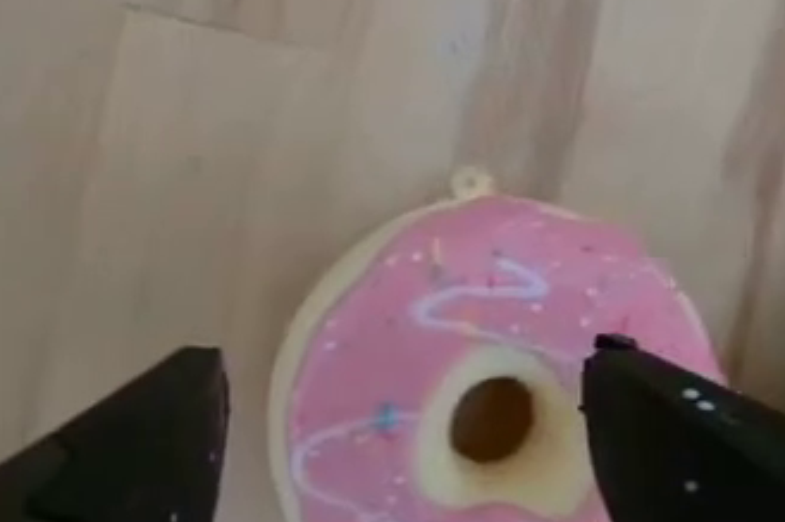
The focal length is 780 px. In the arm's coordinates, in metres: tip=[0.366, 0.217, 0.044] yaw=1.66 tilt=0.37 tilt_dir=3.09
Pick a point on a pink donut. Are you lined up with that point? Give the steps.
Pink donut: pixel (495, 430)
Going straight down, the gripper lands at: (395, 351)
Error right in the image ≈ 0.019 m
Error up in the image ≈ -0.015 m
Image right, in the arm's axes = (cos(yaw), sin(yaw)) = (cos(1.66), sin(1.66)) = (-0.089, 0.996)
Image up, in the arm's axes = (-sin(yaw), cos(yaw)) = (-0.996, -0.089)
Move = error right * image right + error up * image up = 0.019 * (-0.089, 0.996) + (-0.015) * (-0.996, -0.089) = (0.013, 0.020) m
Target = tip + move = (0.366, 0.217) + (0.013, 0.020) = (0.379, 0.237) m
Length of the move = sqrt(0.013^2 + 0.020^2) = 0.024 m
Lined up (within 0.02 m)? 0.024 >= 0.02, so no
